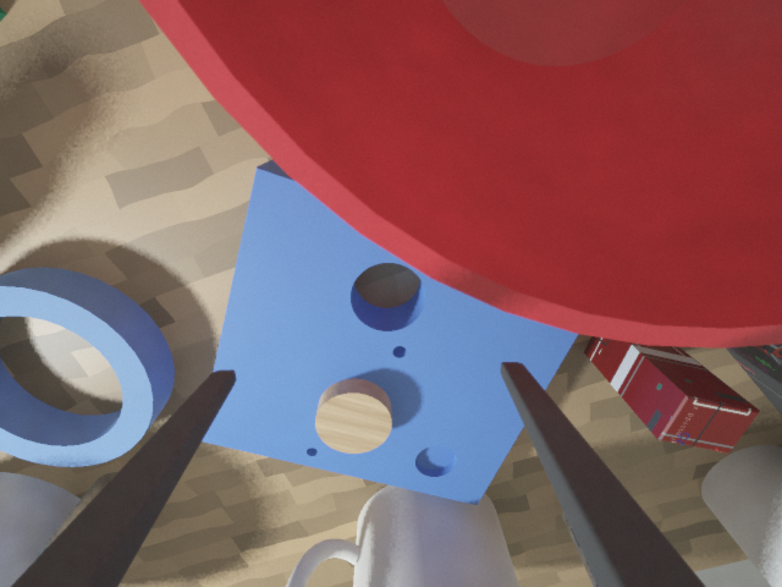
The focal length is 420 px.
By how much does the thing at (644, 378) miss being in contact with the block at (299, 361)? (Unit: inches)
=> Around 1 inch
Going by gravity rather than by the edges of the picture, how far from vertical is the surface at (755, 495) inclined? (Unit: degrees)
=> Around 2°
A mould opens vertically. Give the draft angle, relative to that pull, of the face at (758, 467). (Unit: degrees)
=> Around 2°
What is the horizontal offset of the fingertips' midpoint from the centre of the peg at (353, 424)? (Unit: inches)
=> Around 3 inches
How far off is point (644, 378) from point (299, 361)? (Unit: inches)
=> Around 6 inches
